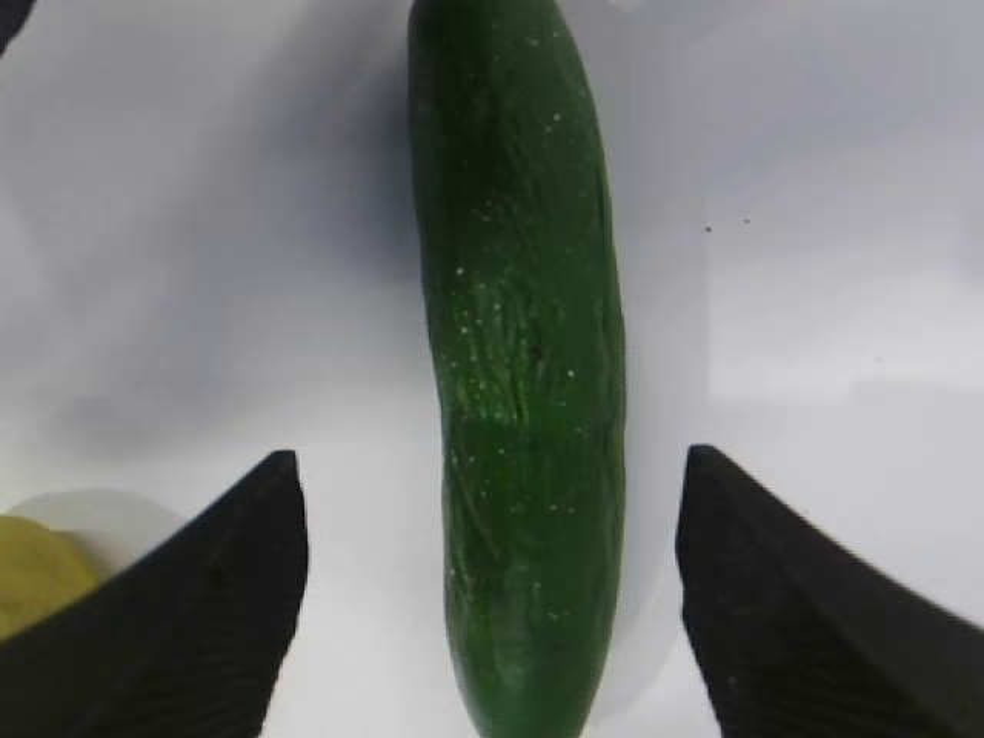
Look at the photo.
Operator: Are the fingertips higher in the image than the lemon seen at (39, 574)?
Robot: yes
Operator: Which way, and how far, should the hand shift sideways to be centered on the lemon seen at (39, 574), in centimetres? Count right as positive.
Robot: -10.0
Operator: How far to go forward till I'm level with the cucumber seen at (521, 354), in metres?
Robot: 0.039
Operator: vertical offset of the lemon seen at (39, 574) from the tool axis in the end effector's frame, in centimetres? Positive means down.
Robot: 4.5
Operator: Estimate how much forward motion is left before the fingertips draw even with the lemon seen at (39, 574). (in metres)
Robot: 0.037
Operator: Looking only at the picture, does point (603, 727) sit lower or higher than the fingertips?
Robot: lower
